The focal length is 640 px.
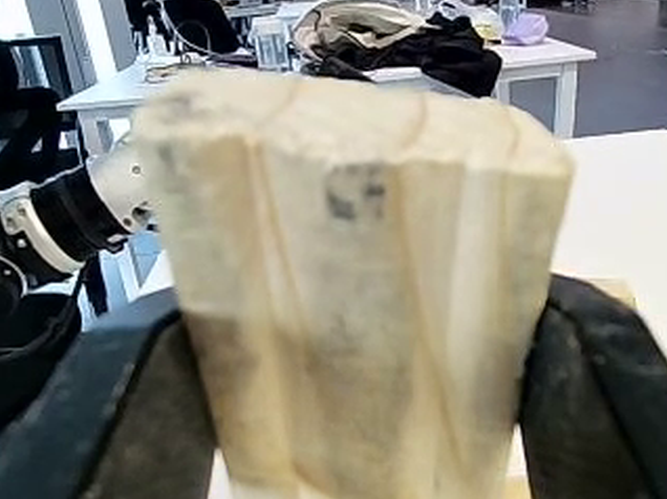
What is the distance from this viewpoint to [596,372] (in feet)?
0.217

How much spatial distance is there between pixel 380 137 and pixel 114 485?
0.142 ft

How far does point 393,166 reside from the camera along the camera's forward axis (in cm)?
6.6

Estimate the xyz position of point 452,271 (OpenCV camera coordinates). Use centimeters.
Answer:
(1.3, 0.3, 7.1)

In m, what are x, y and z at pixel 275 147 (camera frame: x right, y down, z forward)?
(-0.006, -0.011, 0.067)

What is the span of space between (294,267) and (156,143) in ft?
0.065

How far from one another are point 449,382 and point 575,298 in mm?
19

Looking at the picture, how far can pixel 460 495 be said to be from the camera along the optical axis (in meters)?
0.088

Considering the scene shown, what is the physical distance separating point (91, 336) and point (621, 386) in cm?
6.0

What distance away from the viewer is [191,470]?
0.079 metres

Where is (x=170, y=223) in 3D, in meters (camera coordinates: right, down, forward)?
(-0.018, -0.003, 0.073)

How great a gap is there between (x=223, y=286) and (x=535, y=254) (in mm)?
36

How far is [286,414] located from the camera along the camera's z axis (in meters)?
0.083

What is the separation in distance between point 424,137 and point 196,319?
0.114ft

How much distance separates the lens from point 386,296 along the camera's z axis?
0.072 m

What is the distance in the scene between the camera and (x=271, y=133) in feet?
0.221

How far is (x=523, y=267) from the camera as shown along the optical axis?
71 mm

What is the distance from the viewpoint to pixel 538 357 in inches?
3.05
